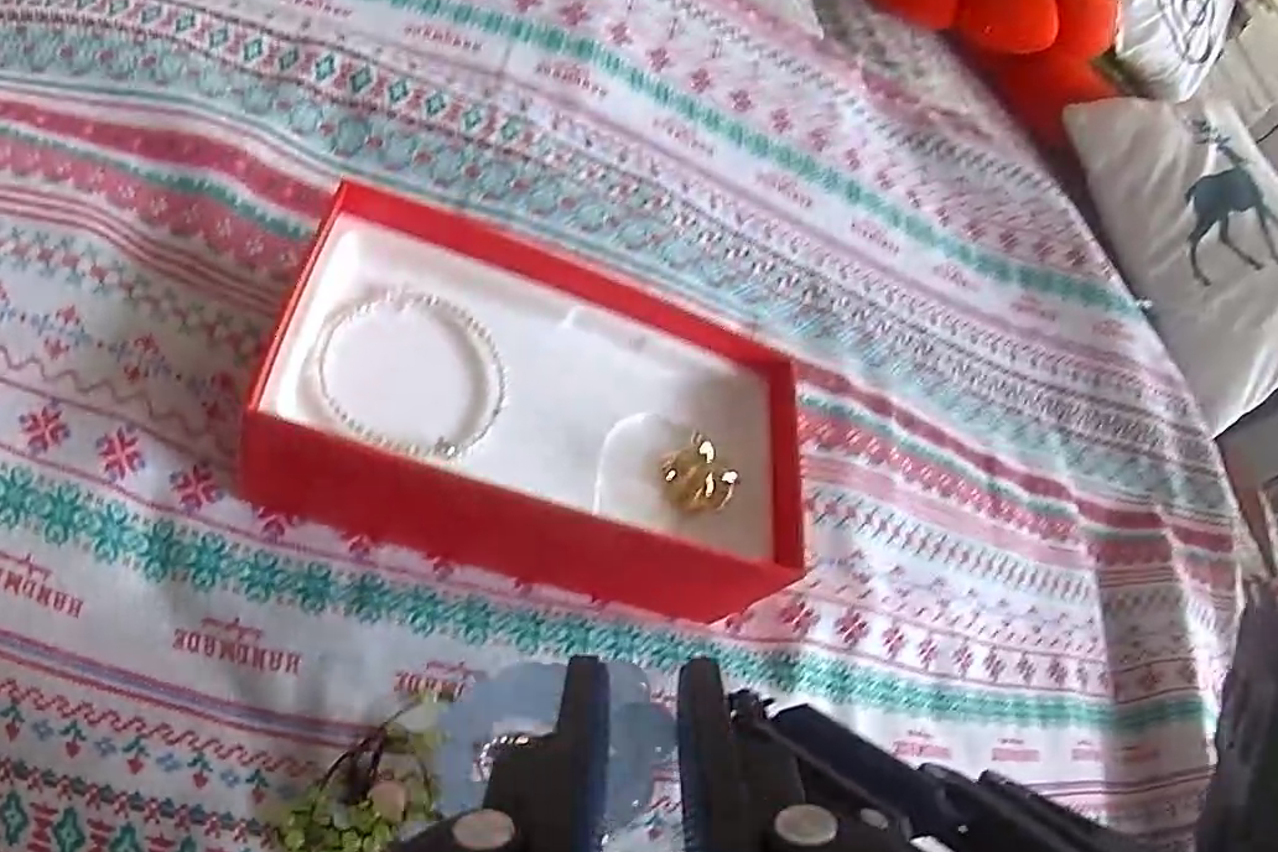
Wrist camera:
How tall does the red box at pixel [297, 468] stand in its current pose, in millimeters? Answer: 40 millimetres
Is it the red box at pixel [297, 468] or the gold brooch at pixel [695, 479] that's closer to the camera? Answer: the red box
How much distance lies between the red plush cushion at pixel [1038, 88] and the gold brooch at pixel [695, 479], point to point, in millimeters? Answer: 767 millimetres
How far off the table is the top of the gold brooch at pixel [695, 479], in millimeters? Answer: 34 millimetres
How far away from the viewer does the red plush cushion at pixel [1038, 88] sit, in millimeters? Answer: 696 millimetres
